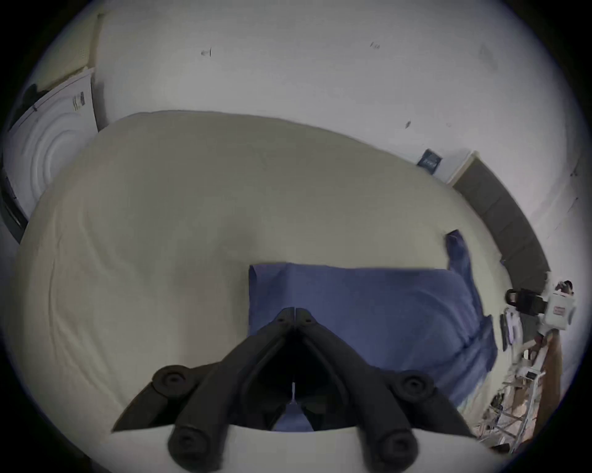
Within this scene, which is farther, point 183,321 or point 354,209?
point 354,209

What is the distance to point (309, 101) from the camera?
591mm

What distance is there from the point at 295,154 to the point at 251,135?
153 mm

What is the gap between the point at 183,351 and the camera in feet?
0.427

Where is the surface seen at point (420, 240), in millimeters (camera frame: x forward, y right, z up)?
(353, 297, -7)

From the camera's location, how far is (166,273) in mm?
172

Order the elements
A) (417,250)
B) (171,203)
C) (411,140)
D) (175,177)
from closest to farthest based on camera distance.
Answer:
(171,203) → (175,177) → (417,250) → (411,140)

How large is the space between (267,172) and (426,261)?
1.291ft

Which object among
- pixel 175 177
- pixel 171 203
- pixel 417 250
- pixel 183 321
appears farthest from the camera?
pixel 417 250

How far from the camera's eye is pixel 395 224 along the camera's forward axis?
0.357m

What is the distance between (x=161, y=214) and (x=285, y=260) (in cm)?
20.4

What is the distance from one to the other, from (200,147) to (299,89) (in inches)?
19.66

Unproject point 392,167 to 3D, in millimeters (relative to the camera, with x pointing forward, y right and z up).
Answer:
(600, 386, 279)

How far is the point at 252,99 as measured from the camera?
1.848ft

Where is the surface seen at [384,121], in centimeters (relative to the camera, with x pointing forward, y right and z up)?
(65.7, 42.7, 56.0)

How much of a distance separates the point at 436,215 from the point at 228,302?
0.643 metres

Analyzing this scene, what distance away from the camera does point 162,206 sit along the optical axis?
0.735ft

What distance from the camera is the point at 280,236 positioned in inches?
9.89

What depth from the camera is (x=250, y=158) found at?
0.359 metres

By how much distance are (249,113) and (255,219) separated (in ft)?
2.077

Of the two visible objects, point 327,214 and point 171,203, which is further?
point 327,214

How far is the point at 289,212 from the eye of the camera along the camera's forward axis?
285mm

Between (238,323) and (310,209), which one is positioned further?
(310,209)
